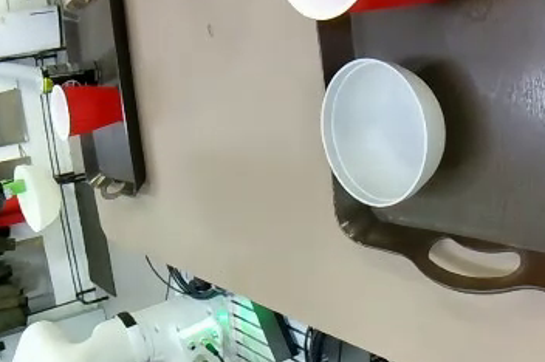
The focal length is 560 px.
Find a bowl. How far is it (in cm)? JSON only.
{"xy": [380, 118], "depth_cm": 45.1}
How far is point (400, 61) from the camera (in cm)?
42.4
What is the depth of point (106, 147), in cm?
109.8
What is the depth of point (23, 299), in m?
4.053
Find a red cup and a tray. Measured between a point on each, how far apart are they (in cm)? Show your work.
Red cup: at (84, 110), depth ≈ 90.6 cm
Tray: at (528, 58), depth ≈ 32.2 cm
Offset in the image plane ≈ 45.2 cm
Depth offset = 90.6 - 32.2 = 58.4 cm
Total distance = sqrt(offset in the image plane^2 + depth offset^2) = sqrt(45.2^2 + 58.4^2) = 73.8 cm
